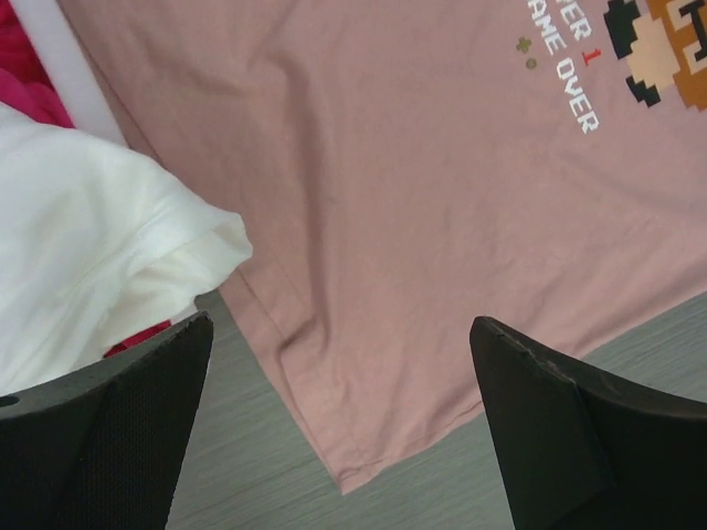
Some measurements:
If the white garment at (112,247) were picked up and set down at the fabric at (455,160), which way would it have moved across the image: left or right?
right
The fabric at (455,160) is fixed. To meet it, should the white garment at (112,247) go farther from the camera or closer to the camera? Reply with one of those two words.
farther
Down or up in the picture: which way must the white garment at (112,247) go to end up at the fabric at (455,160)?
up
